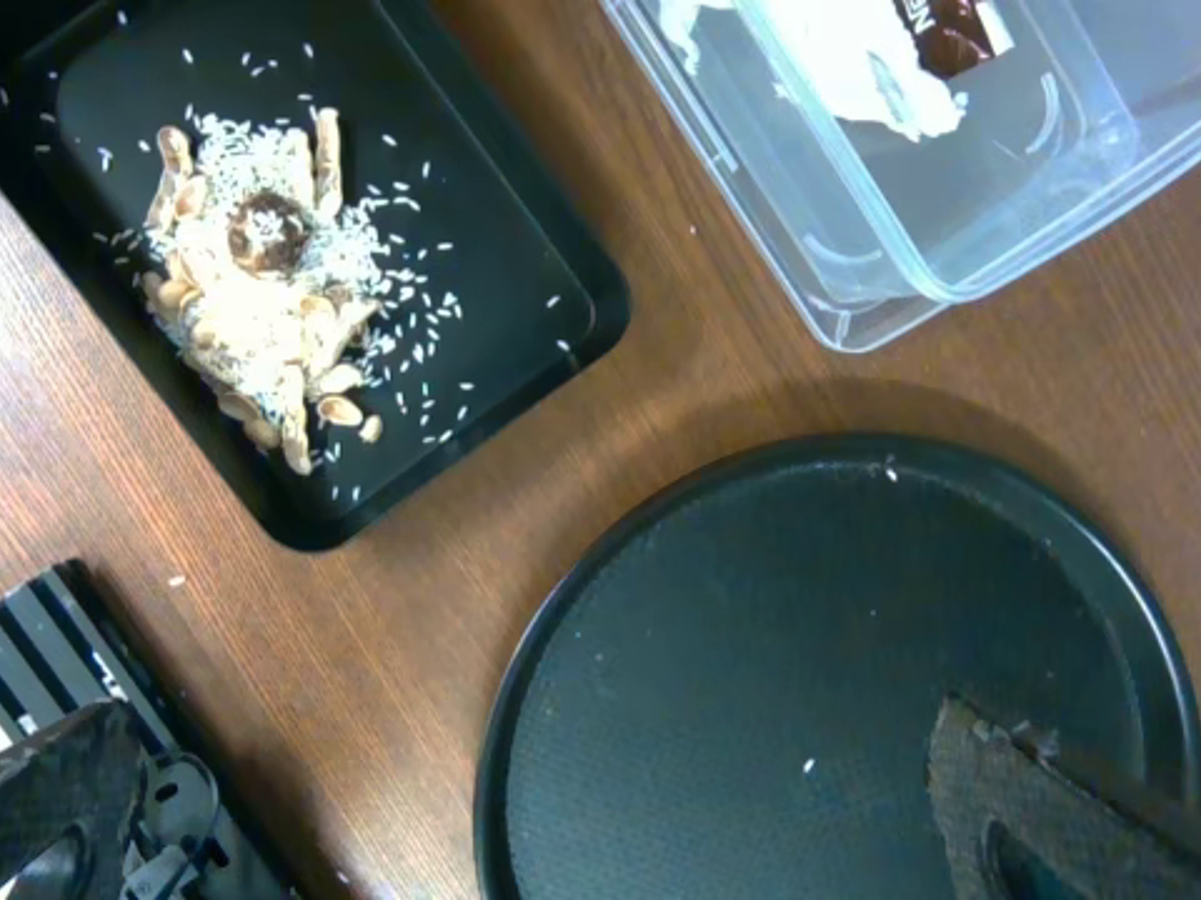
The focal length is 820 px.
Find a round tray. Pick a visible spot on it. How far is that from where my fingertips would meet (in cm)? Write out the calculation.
Where the fingertips would meet: at (535, 739), depth ≈ 9.5 cm
Round tray: at (854, 576), depth ≈ 40.4 cm
Ahead = object depth - fingertip depth = 40.4 - 9.5 = 30.9 cm
Right of the fingertips ≈ 15.6 cm
Down from the fingertips ≈ 2.8 cm
Straight-line distance = √(ahead² + right² + down²) = √(30.9² + 15.6² + 2.8²) = 34.7 cm
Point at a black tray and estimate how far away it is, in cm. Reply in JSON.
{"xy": [386, 71], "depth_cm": 37.3}
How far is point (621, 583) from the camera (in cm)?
39.6
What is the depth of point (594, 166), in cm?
38.5
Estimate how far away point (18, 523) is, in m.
0.373
